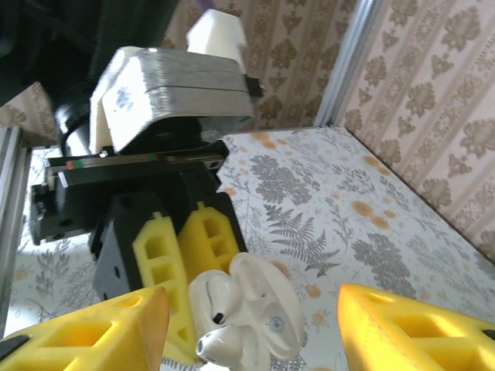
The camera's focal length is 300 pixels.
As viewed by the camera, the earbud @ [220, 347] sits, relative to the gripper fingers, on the left.
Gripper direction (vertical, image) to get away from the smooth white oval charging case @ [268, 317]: up.
